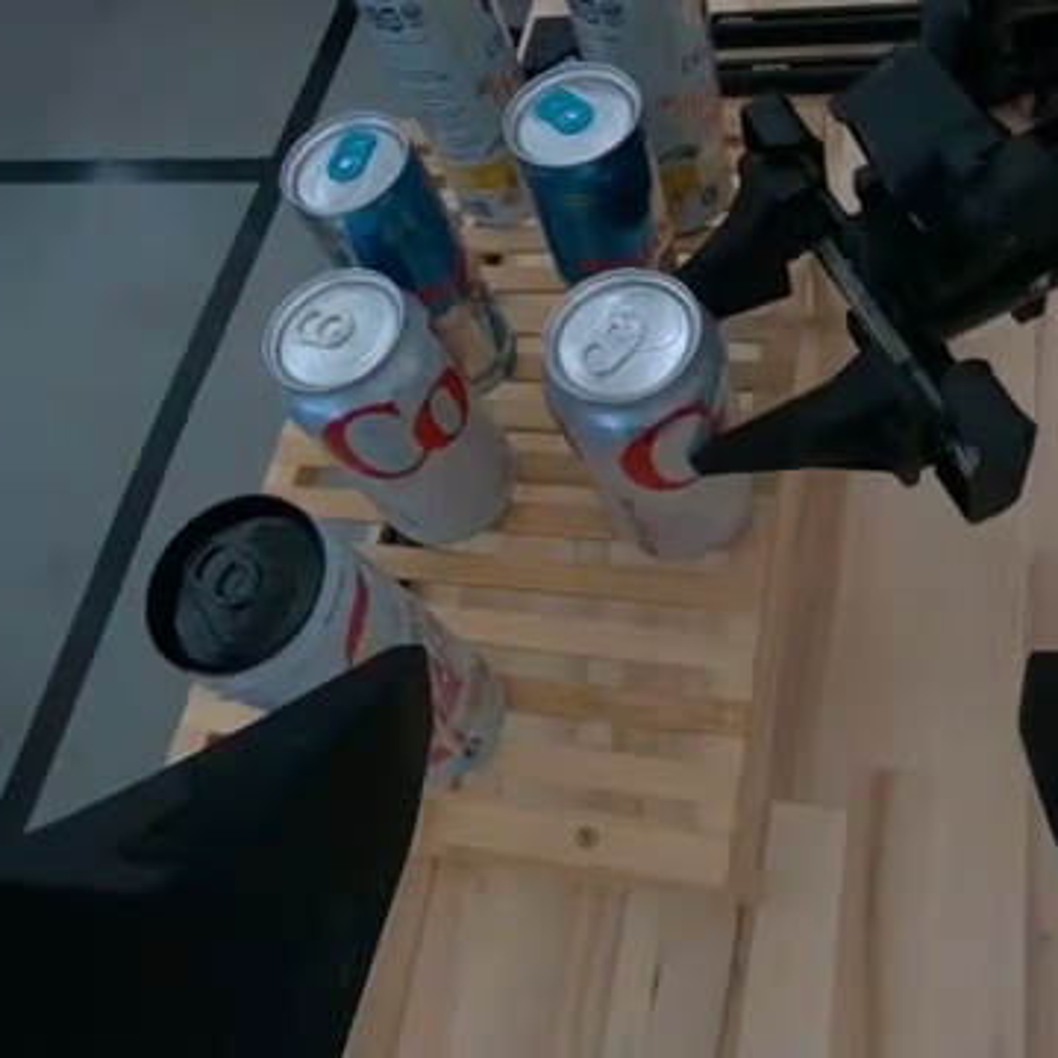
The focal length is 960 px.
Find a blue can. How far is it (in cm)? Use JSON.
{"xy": [577, 121], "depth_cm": 34.4}
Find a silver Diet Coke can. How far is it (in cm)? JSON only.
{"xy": [277, 612], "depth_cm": 25.8}
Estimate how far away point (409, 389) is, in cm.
33.9
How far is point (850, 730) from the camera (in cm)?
53.5
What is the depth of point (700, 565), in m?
0.410
